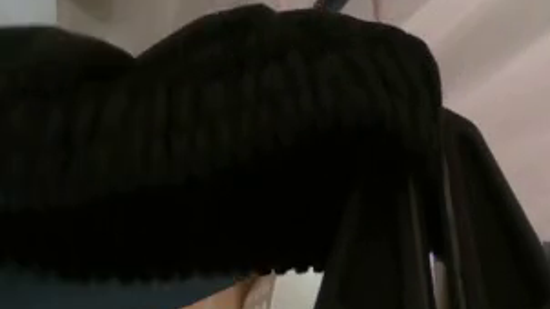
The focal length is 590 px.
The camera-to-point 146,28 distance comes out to 113 centimetres.
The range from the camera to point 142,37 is 116 centimetres.
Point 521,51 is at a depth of 88 centimetres.
